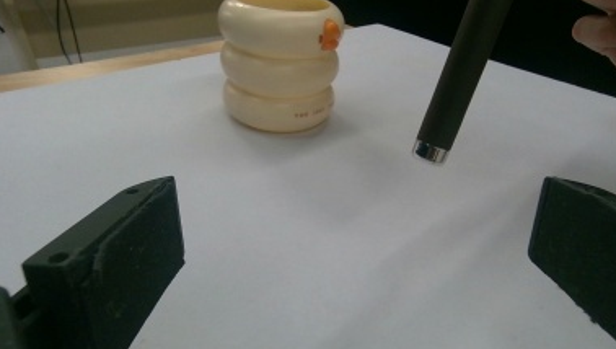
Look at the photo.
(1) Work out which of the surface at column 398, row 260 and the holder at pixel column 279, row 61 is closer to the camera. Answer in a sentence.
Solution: Depth-wise, of the surface at column 398, row 260 and the holder at pixel column 279, row 61, the nearer is the surface at column 398, row 260.
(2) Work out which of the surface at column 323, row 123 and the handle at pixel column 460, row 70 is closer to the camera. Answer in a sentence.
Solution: Depth-wise, of the surface at column 323, row 123 and the handle at pixel column 460, row 70, the nearer is the handle at pixel column 460, row 70.
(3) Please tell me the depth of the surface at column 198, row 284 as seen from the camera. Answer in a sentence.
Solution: Along the camera's viewing axis, the surface at column 198, row 284 is 18.6 cm out.
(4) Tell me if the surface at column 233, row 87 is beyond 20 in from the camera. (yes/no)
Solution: No.
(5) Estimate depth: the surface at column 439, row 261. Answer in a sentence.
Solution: The surface at column 439, row 261 sits 21.1 cm from the camera.
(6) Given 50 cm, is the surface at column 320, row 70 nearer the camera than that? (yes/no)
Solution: Yes.
